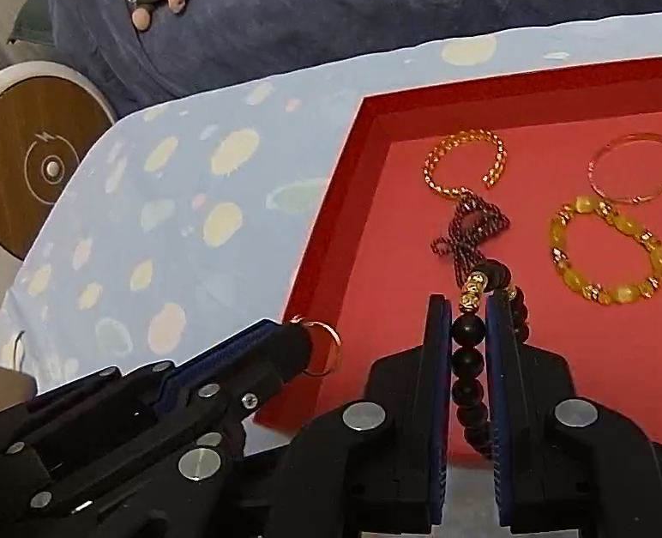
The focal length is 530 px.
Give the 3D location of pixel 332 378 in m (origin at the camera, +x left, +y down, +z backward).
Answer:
(0.001, 0.067, -0.324)

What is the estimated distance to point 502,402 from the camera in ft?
0.275

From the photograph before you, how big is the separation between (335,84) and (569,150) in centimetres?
25.9

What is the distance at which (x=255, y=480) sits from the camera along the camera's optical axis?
0.259 ft

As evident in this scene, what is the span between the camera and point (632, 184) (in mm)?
280

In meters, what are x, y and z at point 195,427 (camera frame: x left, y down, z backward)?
(0.037, 0.041, -0.131)

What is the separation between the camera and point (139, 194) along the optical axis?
57.7 cm

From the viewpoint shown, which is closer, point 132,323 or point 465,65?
point 465,65

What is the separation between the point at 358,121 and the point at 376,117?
26mm

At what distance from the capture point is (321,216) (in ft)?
1.100

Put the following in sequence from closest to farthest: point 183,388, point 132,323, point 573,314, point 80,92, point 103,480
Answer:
point 103,480
point 183,388
point 573,314
point 132,323
point 80,92

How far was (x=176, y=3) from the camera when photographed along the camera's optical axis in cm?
103.5

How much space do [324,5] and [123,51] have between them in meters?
0.572

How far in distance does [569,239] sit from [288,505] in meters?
0.269

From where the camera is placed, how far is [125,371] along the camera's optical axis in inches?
16.96

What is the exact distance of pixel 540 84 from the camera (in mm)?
311

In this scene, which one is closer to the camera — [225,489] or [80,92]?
[225,489]
